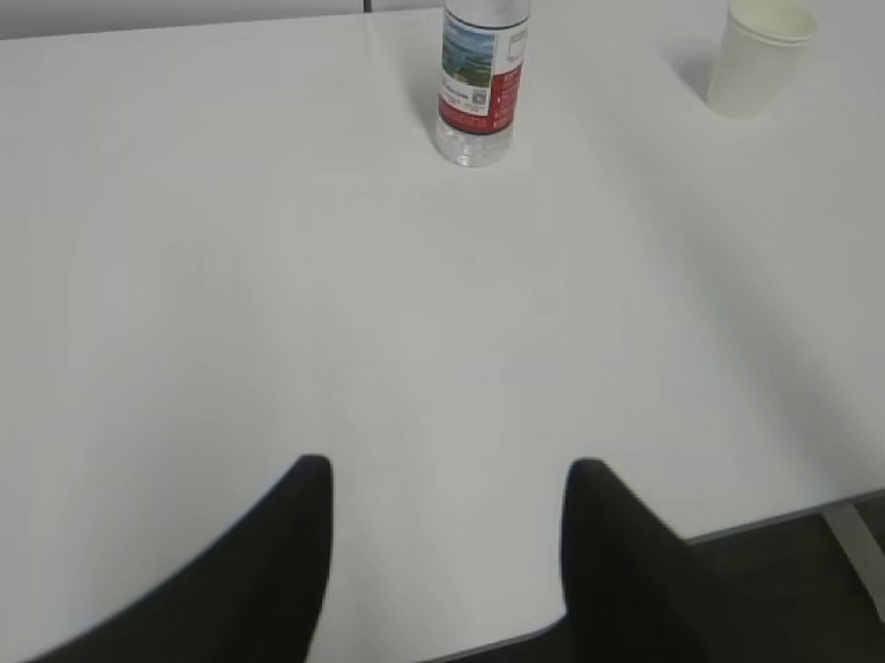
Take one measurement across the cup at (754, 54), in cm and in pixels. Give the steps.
Physical span ≈ 6.5 cm
Endpoints: (723, 31), (786, 78)
Apparent span = sqrt((786 - 723)^2 + (78 - 31)^2) = 79 px
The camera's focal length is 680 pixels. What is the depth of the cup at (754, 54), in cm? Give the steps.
Depth = focal length * physical span / apparent span = 680 * 6.5 / 79 = 55.9 cm
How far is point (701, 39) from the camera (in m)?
0.682
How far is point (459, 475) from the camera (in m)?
0.376
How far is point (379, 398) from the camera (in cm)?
40.5
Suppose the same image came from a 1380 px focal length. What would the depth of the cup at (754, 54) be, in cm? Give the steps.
Depth = focal length * physical span / apparent span = 1380 * 6.5 / 79 = 113.5 cm
